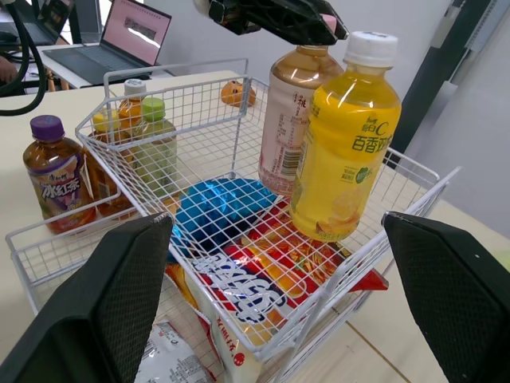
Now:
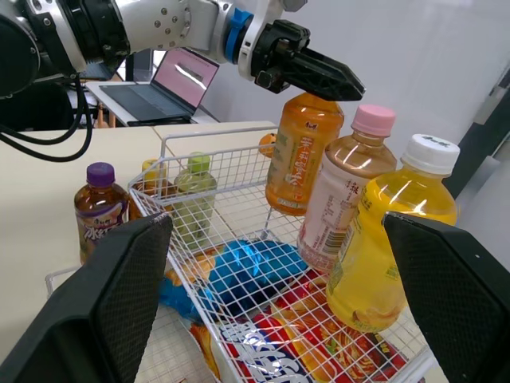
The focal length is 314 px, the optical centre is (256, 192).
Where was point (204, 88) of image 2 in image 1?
[158, 47]
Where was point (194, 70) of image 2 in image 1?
[145, 25]
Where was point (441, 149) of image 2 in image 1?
[379, 40]
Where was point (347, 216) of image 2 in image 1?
[299, 133]
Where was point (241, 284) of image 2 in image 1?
[212, 222]
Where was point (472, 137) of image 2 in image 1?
[430, 62]
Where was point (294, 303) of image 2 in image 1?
[267, 233]
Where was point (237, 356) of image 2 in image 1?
[211, 283]
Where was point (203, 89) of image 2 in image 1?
[157, 47]
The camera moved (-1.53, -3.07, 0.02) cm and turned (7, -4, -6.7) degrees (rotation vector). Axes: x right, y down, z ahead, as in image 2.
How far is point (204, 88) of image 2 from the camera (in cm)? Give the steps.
Same point in image 1: (158, 47)
Lens distortion: small
With the camera's turn undone = (158, 47) rotated by (-7, 4, 6.7) degrees = (200, 85)
Shift in x = 200 - 204 = -4 px, too small to triangulate
Depth by eye ~ 114.6 cm
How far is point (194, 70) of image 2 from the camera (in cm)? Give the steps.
Same point in image 1: (145, 25)
Lens distortion: small
With the camera's turn undone = (145, 25) rotated by (-7, 4, 6.7) degrees = (191, 65)
Shift in y = 65 - 70 = -5 px, too small to triangulate
Depth by eye ~ 117.8 cm
